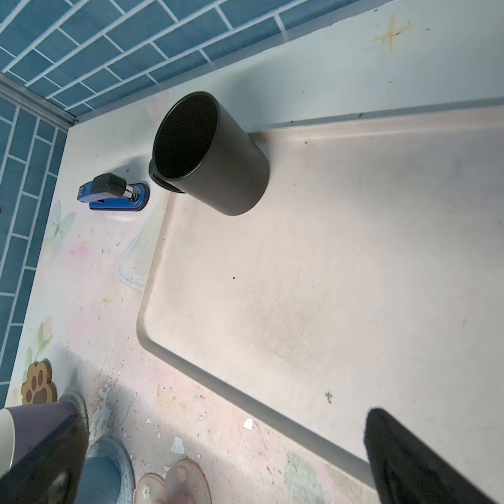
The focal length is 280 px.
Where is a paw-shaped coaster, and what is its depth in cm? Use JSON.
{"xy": [37, 389], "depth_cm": 51.8}
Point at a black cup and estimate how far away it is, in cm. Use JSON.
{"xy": [208, 161], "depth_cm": 24.3}
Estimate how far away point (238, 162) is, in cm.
26.7
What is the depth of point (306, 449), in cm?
24.5
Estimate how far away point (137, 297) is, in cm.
41.3
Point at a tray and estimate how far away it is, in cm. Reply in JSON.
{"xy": [401, 286], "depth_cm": 22.5}
